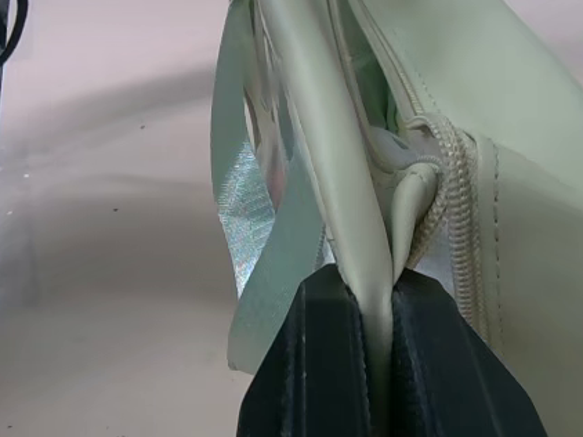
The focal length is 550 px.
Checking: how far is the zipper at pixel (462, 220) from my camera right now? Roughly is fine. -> 9 cm
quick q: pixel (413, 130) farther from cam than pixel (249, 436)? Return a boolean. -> True
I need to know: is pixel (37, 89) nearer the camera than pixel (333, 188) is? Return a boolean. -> False
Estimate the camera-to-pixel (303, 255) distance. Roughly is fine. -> 10 cm
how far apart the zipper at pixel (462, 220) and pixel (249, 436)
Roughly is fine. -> 5 cm
